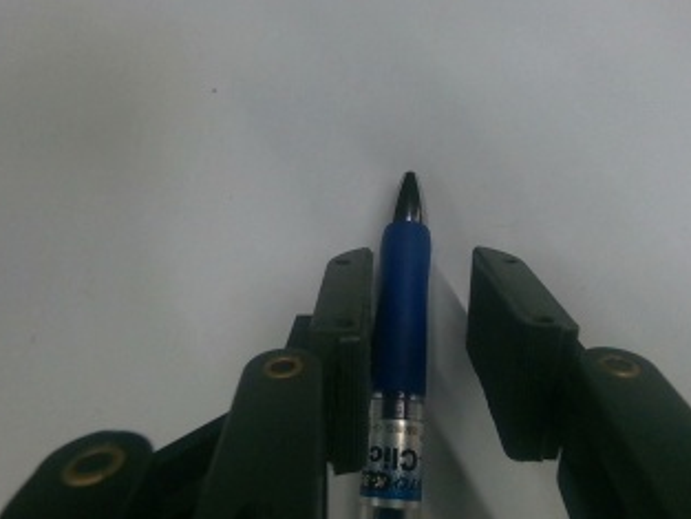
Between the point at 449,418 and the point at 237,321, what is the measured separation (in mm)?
51

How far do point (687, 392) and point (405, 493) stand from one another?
0.067 metres

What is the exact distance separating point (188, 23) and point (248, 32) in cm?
1.9

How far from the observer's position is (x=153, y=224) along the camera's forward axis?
0.120m

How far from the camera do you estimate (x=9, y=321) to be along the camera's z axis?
11.1 cm

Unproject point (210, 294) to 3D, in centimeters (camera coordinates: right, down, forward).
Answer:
(-3.1, 0.8, 11.2)

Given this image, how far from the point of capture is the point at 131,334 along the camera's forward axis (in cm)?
10.9

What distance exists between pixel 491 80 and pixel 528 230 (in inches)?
1.93

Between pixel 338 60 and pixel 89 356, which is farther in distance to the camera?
pixel 338 60

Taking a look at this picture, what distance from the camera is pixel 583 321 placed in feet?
0.348

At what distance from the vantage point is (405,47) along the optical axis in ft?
0.466

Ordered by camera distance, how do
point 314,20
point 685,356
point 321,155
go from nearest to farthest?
point 685,356, point 321,155, point 314,20

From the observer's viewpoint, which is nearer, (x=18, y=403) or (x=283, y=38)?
(x=18, y=403)

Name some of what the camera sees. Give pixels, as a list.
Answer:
- blue pen (400, 314)

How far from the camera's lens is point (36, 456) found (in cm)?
9.9

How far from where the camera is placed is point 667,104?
131mm

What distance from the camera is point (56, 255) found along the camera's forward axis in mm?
117

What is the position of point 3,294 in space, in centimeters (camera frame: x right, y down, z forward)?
(-7.9, 0.8, 11.4)
